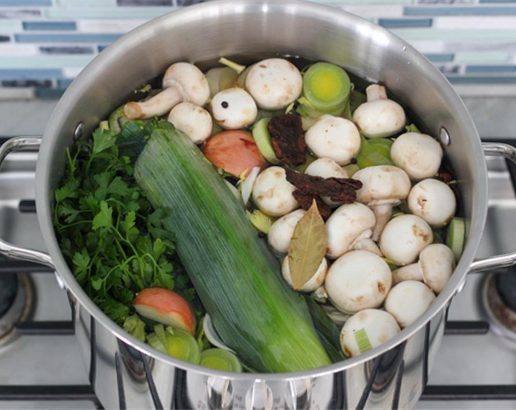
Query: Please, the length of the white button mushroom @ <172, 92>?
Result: 6.1 cm
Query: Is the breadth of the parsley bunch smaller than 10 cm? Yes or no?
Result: yes
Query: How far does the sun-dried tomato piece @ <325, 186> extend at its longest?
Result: 4.7 cm
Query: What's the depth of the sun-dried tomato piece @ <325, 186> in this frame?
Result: 76.1 cm
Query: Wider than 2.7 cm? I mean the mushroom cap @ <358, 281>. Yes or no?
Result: yes
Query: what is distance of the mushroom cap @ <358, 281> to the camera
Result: 73.9 cm
